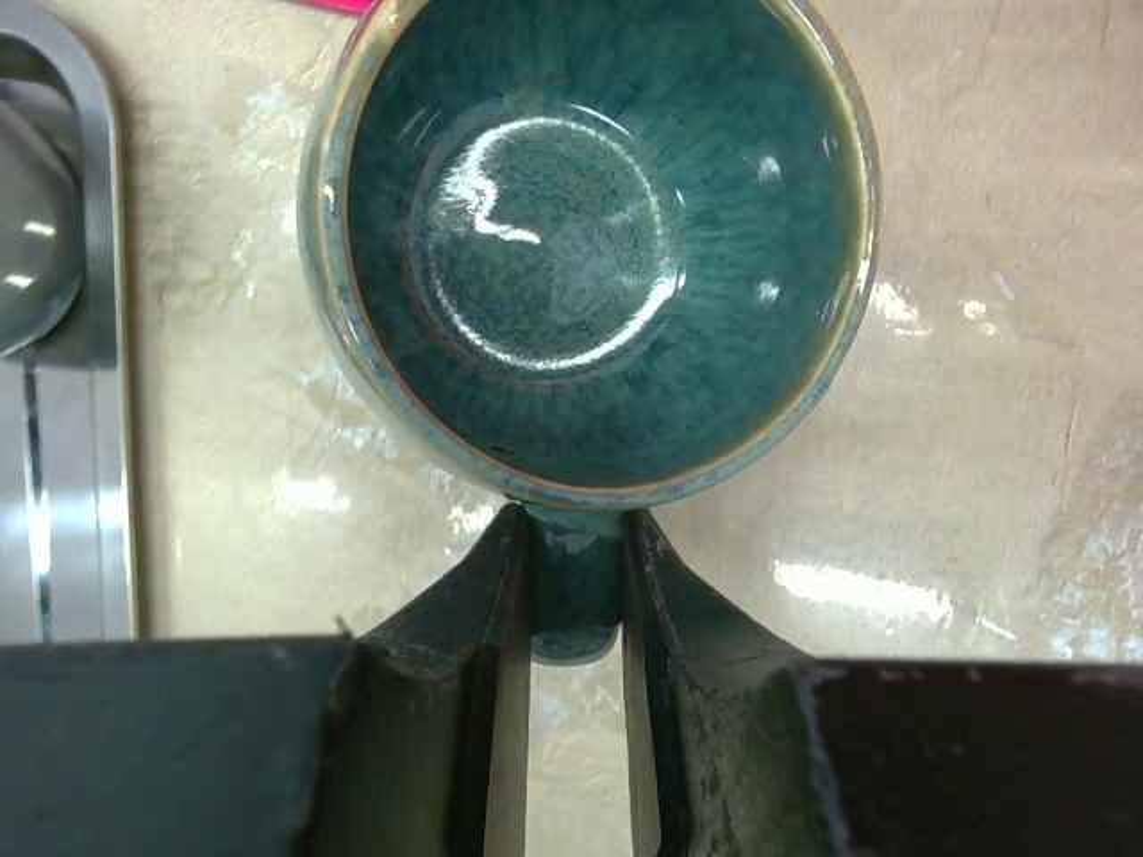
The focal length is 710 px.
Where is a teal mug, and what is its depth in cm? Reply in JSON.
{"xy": [590, 215], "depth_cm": 14.5}
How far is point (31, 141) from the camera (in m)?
0.20
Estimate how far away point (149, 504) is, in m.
0.23
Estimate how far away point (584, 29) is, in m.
0.13
